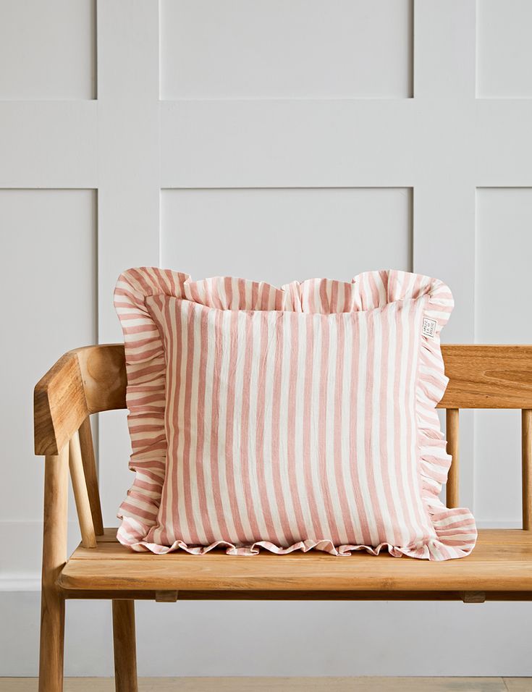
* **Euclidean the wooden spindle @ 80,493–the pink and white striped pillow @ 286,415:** 0.3 metres
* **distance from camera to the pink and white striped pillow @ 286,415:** 1.8 metres
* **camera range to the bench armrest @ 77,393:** 1.8 metres
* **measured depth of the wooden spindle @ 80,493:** 1.7 metres
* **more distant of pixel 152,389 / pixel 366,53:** pixel 366,53
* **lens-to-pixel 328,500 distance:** 1.7 metres
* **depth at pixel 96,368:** 1.9 metres
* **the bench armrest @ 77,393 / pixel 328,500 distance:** 0.4 metres
